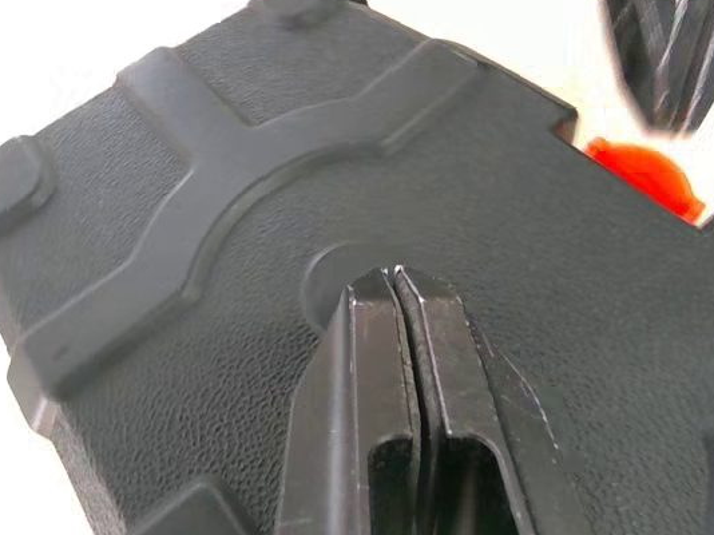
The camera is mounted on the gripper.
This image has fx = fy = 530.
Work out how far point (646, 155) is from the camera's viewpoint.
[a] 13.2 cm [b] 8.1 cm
[a] 13.2 cm
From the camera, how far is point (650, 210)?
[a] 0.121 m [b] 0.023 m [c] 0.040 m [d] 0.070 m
[a] 0.121 m
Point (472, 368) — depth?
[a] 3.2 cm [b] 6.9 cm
[b] 6.9 cm
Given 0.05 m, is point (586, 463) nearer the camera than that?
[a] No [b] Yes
[a] No
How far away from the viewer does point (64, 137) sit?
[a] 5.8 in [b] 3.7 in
[a] 5.8 in
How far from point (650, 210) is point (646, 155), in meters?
0.019 m
